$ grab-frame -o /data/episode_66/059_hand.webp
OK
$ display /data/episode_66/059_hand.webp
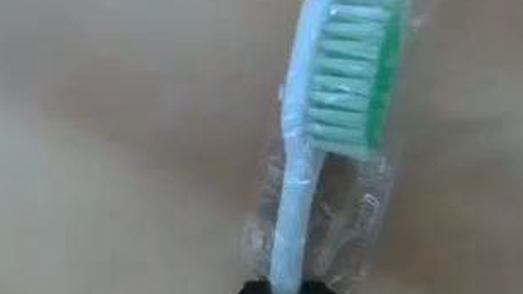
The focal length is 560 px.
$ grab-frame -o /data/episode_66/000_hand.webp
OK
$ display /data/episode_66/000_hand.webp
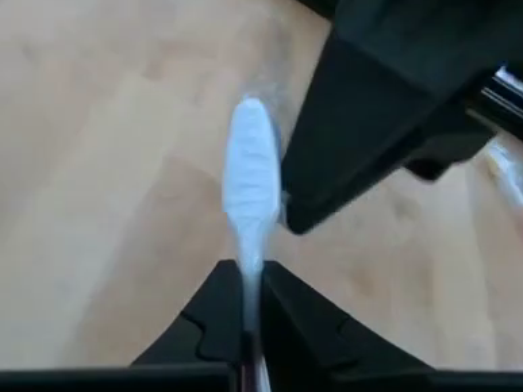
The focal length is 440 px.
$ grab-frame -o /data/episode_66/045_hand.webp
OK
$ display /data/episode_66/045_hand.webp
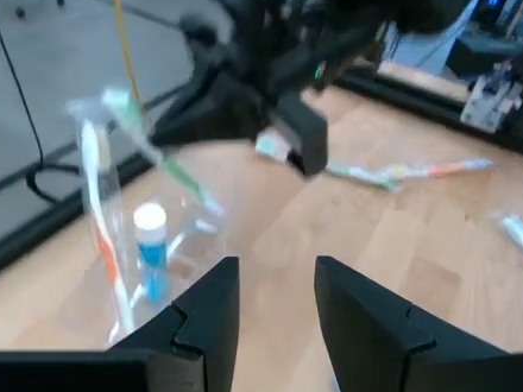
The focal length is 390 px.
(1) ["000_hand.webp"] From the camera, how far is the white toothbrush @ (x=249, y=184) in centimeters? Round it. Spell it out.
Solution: eleven centimetres
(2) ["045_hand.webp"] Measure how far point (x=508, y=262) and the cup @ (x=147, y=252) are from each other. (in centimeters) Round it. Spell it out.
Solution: thirty-six centimetres
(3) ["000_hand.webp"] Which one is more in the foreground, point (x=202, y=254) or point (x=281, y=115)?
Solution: point (x=202, y=254)
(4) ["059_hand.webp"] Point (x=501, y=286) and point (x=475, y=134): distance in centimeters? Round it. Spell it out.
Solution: three centimetres
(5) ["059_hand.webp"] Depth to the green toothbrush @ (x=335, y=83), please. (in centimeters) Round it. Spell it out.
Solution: ten centimetres
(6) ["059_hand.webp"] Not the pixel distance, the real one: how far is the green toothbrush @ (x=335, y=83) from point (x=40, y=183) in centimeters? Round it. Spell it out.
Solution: six centimetres
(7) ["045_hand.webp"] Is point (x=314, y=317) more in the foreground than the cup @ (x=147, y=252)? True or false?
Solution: false
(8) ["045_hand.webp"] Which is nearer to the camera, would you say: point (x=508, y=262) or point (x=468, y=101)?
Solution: point (x=508, y=262)
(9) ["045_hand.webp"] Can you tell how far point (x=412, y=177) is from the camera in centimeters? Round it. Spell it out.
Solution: fifty centimetres
